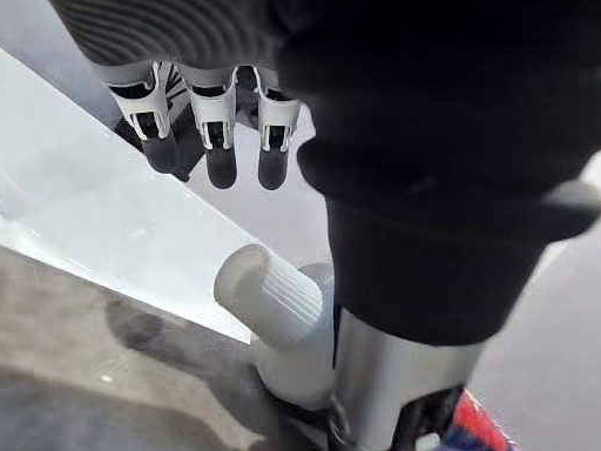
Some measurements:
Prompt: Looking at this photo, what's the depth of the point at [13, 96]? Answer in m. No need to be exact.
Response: ~0.25 m

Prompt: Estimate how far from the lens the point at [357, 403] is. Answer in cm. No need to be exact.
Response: ~8 cm

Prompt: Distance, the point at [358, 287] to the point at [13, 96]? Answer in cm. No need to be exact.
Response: ~30 cm

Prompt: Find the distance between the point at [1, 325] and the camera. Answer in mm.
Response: ~61 mm

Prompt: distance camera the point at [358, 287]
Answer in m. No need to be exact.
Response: ~0.07 m

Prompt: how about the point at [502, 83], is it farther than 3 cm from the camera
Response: yes

